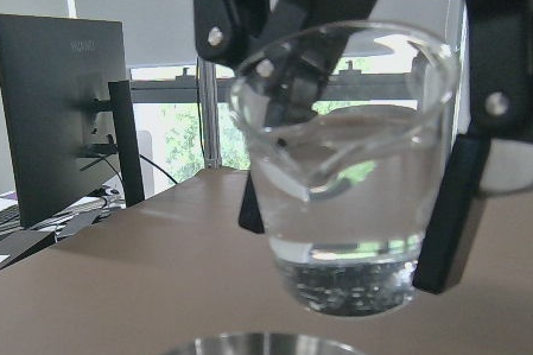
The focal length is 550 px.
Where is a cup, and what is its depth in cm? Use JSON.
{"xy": [348, 144], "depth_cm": 13.2}
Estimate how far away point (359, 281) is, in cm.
15.1
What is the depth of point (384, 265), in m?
0.15
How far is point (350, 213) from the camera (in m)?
0.14
